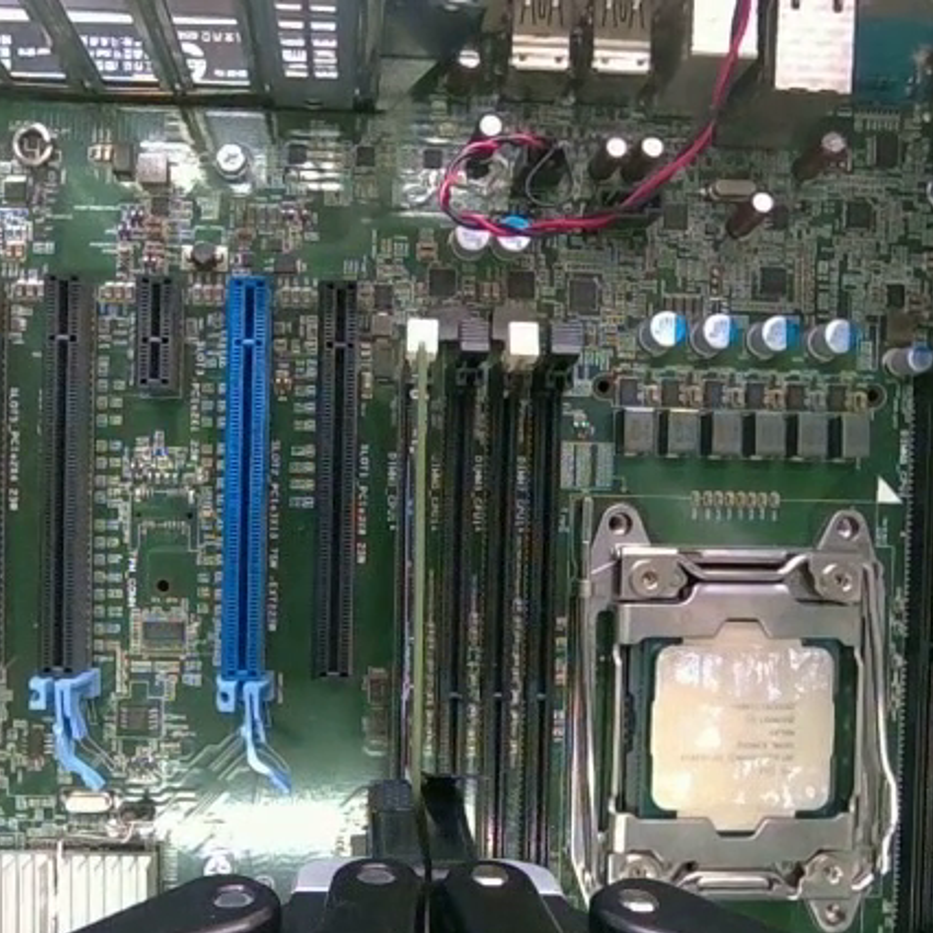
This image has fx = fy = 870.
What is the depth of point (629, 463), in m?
0.21
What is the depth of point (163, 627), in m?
0.20
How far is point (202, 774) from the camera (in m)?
0.20
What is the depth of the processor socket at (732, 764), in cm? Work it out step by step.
Real size ≈ 8.2 cm
Endpoints: (727, 894), (741, 548)
Size in pixels = √((741 − 727)² + (894 − 548)²) = 346 px
Distance = focal length × real size ÷ size in pixels = 870 × 8.2 ÷ 346 = 20.6 cm
